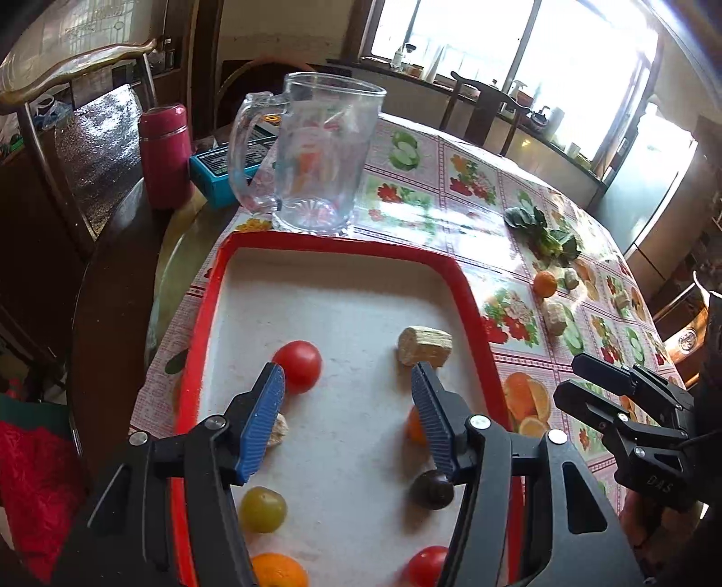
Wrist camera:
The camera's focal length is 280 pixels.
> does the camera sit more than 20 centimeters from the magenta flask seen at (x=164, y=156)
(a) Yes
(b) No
a
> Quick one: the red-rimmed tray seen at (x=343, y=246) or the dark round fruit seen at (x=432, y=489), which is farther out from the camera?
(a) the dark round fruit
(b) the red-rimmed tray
b
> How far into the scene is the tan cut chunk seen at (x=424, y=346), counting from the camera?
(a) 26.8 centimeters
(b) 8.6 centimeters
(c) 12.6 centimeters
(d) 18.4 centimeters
d
